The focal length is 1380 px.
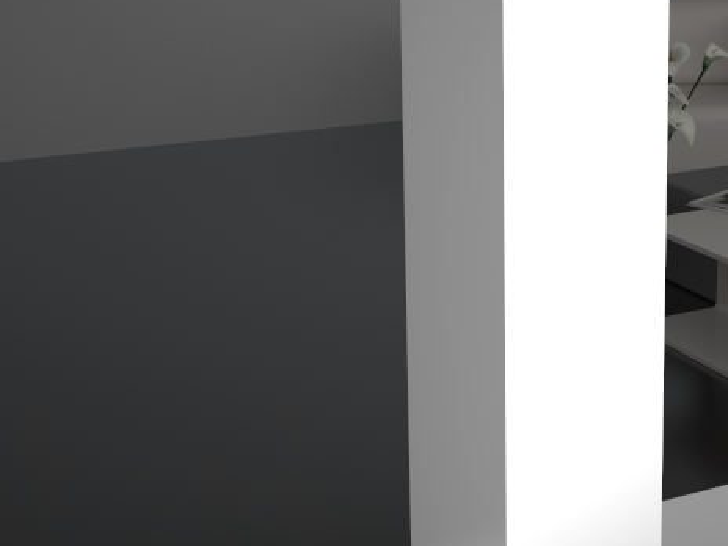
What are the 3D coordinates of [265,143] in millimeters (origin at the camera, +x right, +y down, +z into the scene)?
(-445, -592, 6348)

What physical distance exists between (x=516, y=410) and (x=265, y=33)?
5.94 m

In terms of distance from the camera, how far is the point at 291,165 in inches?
233

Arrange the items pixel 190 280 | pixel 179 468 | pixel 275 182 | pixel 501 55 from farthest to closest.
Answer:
pixel 275 182
pixel 190 280
pixel 179 468
pixel 501 55

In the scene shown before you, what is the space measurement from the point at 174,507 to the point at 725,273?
5.75ft

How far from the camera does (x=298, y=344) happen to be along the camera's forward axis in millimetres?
3884

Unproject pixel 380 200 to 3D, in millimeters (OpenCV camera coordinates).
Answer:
(64, -281, 5324)

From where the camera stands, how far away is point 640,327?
62cm

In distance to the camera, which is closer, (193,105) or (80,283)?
(80,283)

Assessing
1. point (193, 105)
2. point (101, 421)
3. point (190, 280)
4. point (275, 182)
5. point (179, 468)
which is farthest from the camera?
point (193, 105)

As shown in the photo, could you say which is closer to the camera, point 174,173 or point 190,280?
point 190,280

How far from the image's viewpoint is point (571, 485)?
624 millimetres

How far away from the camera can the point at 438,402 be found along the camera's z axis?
67 centimetres

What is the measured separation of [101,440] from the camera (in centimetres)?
335

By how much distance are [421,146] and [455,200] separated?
43 millimetres

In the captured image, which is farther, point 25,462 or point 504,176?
point 25,462

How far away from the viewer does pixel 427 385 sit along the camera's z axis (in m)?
0.68

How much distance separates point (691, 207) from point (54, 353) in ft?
6.11

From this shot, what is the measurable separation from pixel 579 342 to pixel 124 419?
9.64 ft

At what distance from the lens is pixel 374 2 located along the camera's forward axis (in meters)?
6.54

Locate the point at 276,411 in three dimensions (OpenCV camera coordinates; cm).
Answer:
(-21, 33, 346)

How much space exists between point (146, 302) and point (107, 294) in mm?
156

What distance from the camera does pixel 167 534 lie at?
114 inches
